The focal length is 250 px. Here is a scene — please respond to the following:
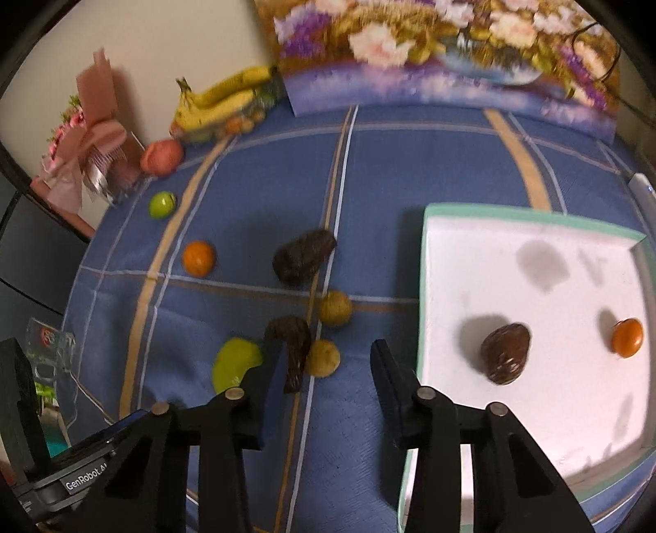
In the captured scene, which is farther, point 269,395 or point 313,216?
point 313,216

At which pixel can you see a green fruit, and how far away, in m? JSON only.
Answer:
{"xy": [235, 362], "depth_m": 0.157}

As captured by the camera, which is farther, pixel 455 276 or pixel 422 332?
pixel 455 276

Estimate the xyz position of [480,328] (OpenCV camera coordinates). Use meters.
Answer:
(0.108, 0.033, 0.151)

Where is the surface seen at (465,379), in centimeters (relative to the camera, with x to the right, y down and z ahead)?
(9.3, 6.5, 14.1)

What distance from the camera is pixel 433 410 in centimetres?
6.7

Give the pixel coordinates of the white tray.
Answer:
(533,410)

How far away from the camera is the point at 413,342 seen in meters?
0.16

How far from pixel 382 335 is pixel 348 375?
0.04m

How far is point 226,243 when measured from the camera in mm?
248

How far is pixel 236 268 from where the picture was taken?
0.758 feet

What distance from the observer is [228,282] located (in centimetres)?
22.7

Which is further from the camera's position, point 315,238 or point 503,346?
point 315,238

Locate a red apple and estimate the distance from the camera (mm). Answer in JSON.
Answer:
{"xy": [162, 156], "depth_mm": 344}

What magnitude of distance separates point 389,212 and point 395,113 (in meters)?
0.18

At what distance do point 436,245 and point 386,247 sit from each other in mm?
41

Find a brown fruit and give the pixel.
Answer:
(292, 348)

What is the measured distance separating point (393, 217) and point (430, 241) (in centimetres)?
4.0

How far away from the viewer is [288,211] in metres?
0.24

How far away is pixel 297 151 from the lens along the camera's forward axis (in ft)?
0.92

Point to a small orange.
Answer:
(626,336)

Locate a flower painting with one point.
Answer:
(443,53)

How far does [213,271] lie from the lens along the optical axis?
23.8 cm
